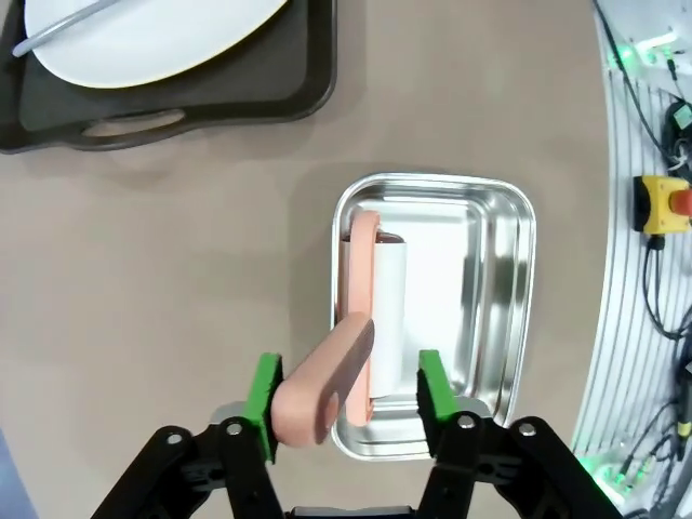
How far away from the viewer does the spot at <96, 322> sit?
about 0.266 metres

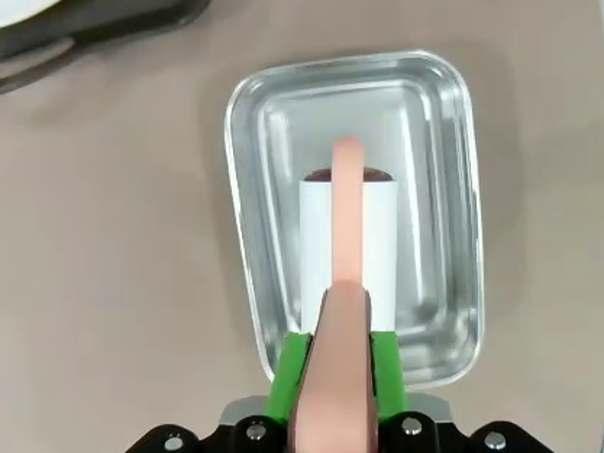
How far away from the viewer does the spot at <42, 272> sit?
about 0.346 metres

